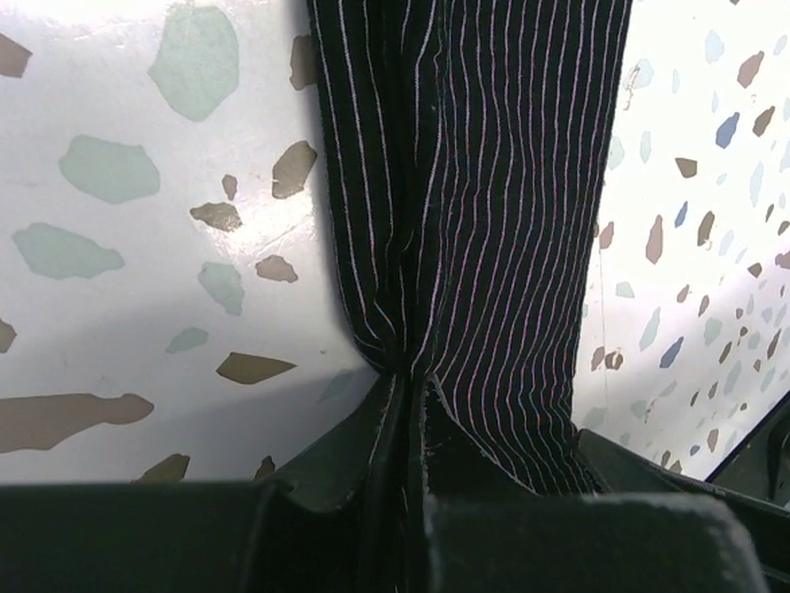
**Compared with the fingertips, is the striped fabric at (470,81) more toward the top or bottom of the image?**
top

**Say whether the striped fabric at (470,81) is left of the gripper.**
no

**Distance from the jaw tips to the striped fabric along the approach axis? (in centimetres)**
5.0

